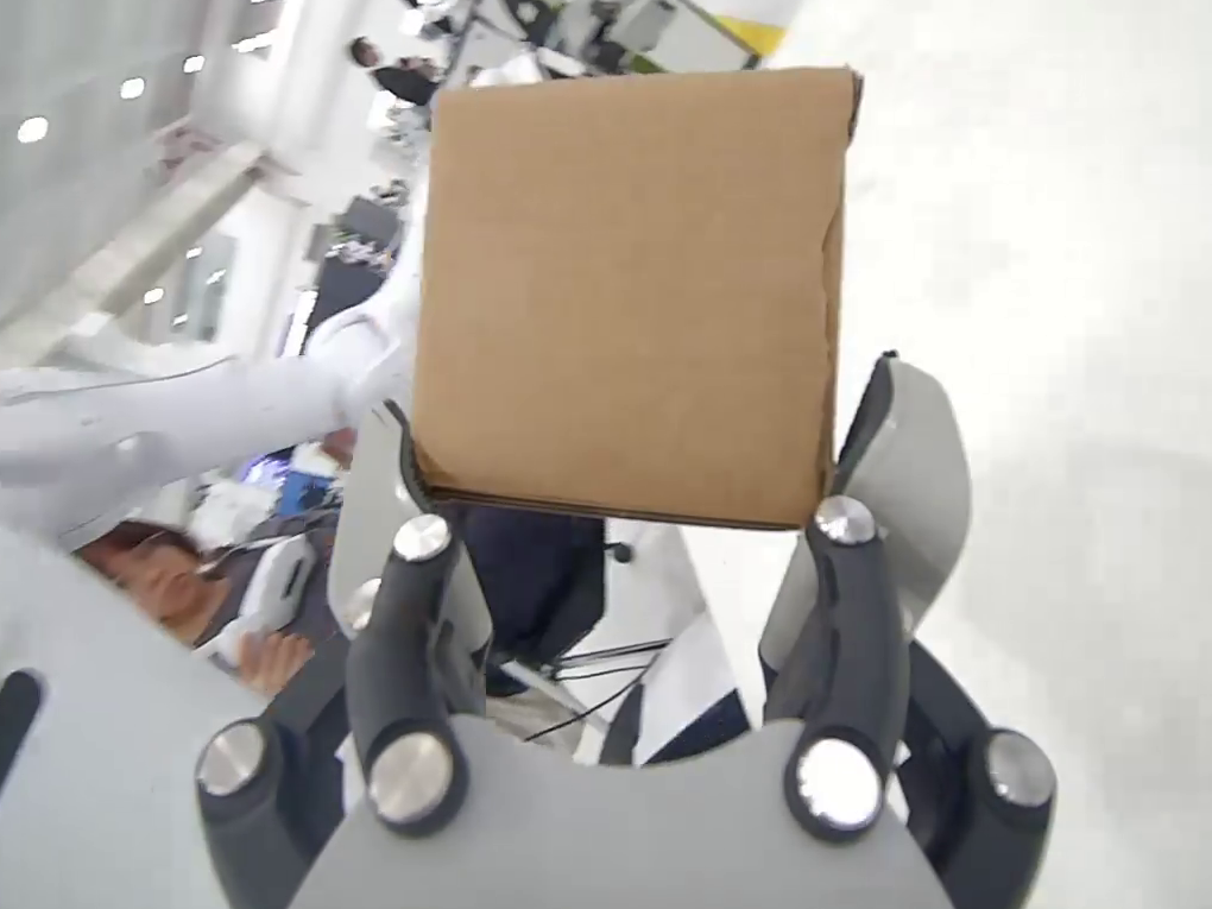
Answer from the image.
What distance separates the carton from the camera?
In camera coordinates, the carton has a depth of 10.1 cm.
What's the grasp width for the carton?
The estimated width of the carton is 7.7 cm.
